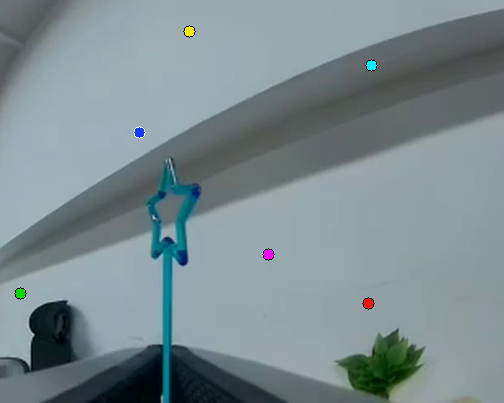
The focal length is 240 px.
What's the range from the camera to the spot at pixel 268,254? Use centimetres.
Around 62.6 centimeters
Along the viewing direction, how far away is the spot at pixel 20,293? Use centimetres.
Around 98.5 centimeters
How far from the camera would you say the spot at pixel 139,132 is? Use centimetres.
Around 61.6 centimeters
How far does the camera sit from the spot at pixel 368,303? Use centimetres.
Around 54.2 centimeters
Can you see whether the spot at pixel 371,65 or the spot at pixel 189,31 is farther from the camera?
The spot at pixel 189,31
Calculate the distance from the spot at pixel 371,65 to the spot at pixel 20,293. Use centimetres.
Around 192.0 centimeters
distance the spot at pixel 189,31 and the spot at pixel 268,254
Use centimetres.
Around 65.6 centimeters
